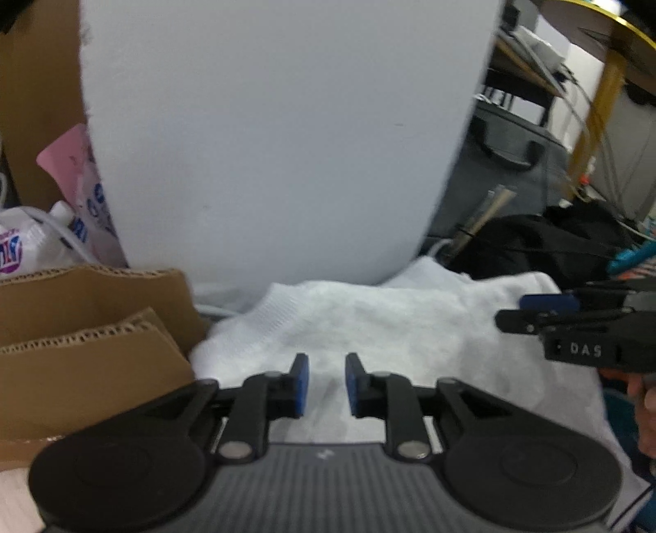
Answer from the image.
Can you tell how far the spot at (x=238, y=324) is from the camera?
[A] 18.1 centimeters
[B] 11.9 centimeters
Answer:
A
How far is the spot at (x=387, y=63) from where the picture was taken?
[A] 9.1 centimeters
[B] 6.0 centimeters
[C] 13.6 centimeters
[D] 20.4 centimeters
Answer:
C
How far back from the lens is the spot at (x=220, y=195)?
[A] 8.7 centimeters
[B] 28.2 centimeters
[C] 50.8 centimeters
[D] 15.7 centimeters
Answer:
D
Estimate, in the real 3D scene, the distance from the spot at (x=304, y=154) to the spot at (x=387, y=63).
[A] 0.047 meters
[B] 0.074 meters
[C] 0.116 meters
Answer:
B
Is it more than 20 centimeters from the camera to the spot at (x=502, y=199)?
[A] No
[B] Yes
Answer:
B
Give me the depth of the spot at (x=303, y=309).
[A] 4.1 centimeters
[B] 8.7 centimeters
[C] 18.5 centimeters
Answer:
C
